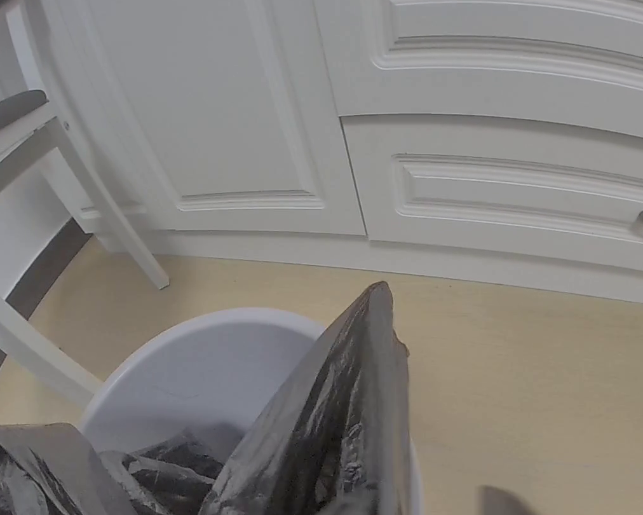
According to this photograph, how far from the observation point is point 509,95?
261mm

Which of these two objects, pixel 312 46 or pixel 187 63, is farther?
pixel 187 63

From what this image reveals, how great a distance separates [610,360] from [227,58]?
0.602 meters

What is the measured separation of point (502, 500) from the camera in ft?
0.796

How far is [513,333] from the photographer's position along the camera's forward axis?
0.381 metres

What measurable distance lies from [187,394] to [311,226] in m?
0.325

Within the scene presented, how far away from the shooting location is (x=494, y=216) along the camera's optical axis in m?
0.364

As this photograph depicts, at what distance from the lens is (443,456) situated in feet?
0.988

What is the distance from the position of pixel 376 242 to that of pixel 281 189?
0.156 metres

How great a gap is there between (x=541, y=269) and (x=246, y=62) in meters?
0.455

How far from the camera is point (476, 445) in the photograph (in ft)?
0.974

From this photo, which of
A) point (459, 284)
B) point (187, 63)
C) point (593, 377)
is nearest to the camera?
point (593, 377)

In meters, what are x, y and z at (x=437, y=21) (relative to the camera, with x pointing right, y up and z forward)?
(0.085, 0.210, 0.250)

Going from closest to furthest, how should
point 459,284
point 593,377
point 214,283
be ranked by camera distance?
point 593,377, point 459,284, point 214,283

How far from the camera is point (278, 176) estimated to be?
18.37 inches

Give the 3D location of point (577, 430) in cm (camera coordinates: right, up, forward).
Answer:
(28.2, -19.1, 26.0)

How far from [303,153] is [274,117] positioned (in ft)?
0.185

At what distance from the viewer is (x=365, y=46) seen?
29.4cm

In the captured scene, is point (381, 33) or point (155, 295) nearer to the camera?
point (381, 33)

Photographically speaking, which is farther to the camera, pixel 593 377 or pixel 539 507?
pixel 593 377

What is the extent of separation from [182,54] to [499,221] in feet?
1.442

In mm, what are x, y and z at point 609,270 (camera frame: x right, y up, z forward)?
(378, -1, 332)

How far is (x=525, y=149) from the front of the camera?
0.291 meters
